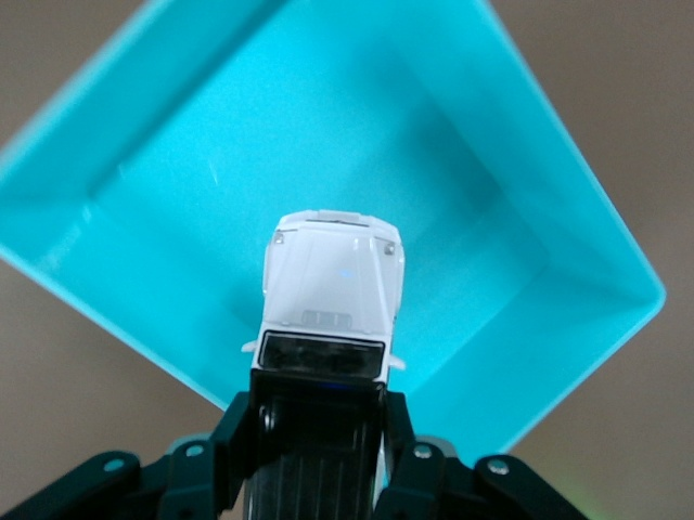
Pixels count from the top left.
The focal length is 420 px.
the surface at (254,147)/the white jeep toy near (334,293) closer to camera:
the white jeep toy near (334,293)
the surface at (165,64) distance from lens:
21cm
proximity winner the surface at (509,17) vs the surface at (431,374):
the surface at (509,17)
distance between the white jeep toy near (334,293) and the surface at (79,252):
17cm
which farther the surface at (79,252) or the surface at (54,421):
the surface at (54,421)
